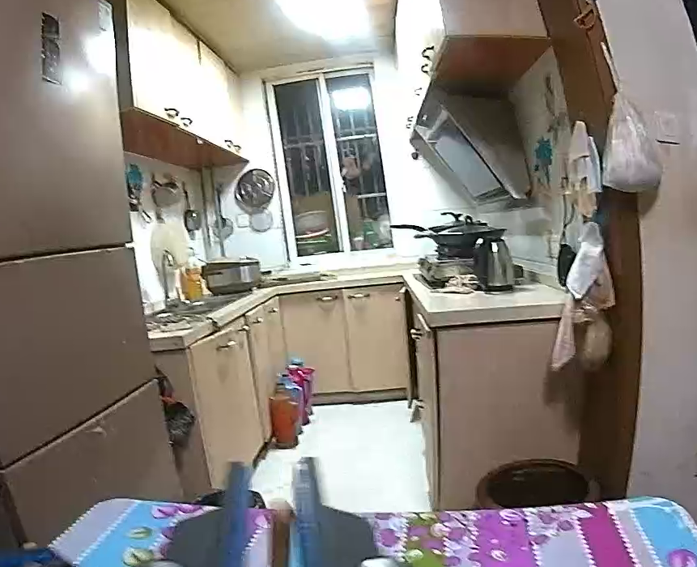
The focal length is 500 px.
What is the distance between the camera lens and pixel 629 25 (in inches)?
44.04

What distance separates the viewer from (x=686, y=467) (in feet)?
4.01

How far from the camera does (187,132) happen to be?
2223 millimetres

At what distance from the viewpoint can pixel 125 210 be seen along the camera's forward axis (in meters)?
1.14

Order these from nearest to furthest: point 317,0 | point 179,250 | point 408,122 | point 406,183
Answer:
point 317,0
point 179,250
point 408,122
point 406,183

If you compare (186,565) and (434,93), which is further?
(434,93)

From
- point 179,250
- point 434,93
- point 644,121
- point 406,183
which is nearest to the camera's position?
point 644,121

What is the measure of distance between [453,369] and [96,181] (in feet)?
3.79

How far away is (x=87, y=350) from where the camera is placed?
3.029 feet

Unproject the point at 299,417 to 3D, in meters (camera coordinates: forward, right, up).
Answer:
(2.625, -0.262, -0.725)

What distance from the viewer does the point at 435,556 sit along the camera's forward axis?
451mm

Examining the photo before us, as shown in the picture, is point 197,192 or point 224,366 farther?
point 197,192

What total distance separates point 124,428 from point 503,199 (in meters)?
2.05

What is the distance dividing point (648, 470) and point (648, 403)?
21.9 centimetres

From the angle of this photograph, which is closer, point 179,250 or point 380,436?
point 380,436

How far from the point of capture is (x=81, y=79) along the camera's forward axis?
3.162ft

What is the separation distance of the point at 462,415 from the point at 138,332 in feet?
3.38

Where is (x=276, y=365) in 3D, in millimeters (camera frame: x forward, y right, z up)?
(2755, -404, -461)

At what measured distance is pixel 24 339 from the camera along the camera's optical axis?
744 millimetres

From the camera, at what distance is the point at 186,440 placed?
5.176 feet

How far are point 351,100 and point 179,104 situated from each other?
62.16 inches

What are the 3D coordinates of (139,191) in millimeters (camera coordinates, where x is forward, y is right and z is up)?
(2455, -1085, 517)

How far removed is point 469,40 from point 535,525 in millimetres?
1471
